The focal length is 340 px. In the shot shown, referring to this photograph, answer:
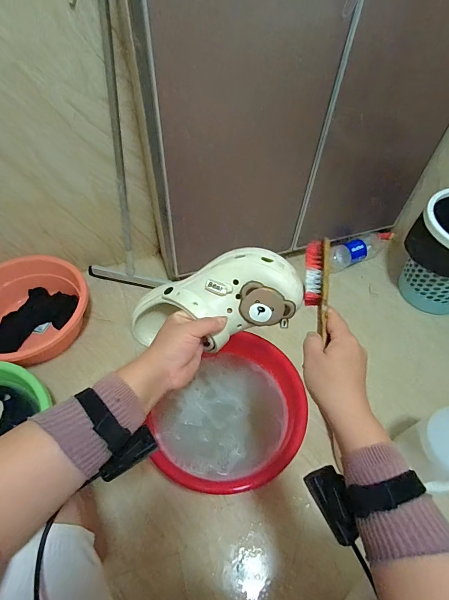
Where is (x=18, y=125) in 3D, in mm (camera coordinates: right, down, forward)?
(-468, -389, 782)

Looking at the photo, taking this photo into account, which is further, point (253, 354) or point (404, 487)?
point (253, 354)

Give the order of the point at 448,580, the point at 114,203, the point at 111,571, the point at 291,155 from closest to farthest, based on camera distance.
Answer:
the point at 448,580, the point at 111,571, the point at 291,155, the point at 114,203

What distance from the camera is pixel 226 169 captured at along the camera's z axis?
89.7 centimetres

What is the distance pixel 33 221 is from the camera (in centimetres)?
97.8

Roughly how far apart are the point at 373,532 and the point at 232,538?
0.497m

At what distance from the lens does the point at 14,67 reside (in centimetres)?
69.8

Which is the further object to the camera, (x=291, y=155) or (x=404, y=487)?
(x=291, y=155)

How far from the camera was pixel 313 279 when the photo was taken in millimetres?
448

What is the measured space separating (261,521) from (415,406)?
47.1 centimetres

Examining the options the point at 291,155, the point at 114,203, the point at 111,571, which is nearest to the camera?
the point at 111,571

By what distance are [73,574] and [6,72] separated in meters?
0.878

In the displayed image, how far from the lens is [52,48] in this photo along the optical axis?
27.17 inches

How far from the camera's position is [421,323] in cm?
95.8

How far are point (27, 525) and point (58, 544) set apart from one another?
8.3cm

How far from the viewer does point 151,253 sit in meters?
1.123

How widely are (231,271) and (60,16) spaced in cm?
61.0

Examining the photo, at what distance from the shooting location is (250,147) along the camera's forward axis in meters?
0.862

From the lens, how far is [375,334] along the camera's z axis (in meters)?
0.986

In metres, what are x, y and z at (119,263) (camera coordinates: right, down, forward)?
(-0.348, -0.112, 1.117)

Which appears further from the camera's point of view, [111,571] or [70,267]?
[70,267]

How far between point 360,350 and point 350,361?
19mm

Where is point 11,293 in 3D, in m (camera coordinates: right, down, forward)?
(-0.622, -0.015, 0.970)
